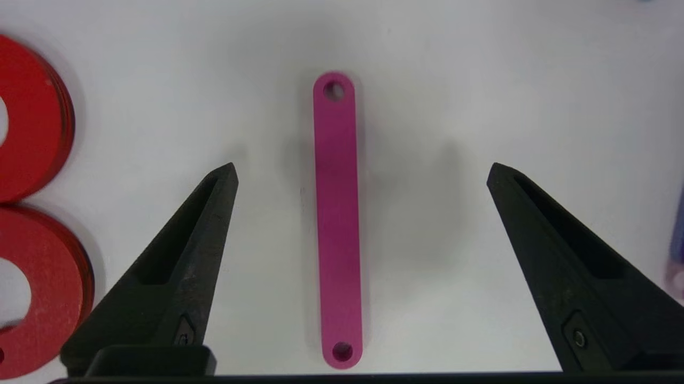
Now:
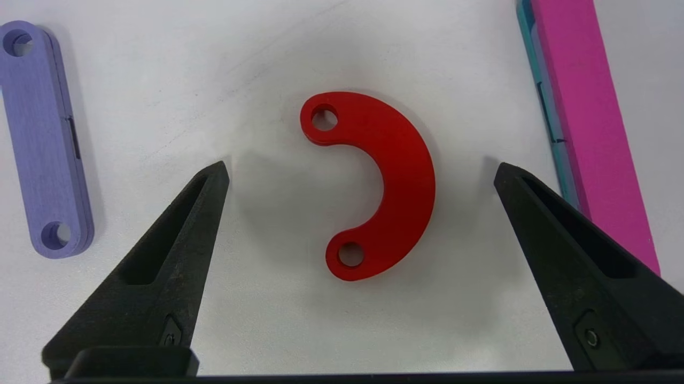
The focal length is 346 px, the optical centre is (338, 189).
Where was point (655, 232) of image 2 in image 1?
out of view
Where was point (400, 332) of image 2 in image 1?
[547, 22]
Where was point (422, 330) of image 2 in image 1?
[565, 23]
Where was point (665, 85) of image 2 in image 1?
out of view
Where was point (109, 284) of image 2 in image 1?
on the gripper
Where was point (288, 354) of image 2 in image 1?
[457, 28]
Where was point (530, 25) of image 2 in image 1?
out of view
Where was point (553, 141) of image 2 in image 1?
out of view
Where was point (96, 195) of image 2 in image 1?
out of view
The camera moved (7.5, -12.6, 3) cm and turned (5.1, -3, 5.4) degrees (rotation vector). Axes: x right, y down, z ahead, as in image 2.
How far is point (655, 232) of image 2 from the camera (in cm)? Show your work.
Same point in image 1: out of view, so can't triangulate
Depth by eye ~ 13.2 cm
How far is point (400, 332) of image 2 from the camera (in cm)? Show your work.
Same point in image 1: (547, 22)
Lens distortion: small
With the camera's turn undone = (547, 22) rotated by (-5.1, 3, -5.4) degrees = (548, 35)
Shift in y = 35 - 332 = -297 px
Pixels from centre = 35 - 189 = -154 px
Depth = (focal length * move down - pixels from centre * move ahead) / shift = (346 * (-12.6) - (-154) * 3) / (-297) = (-4359.6 - (-462)) / (-297) = -3897.6 / (-297) = 13.1 cm
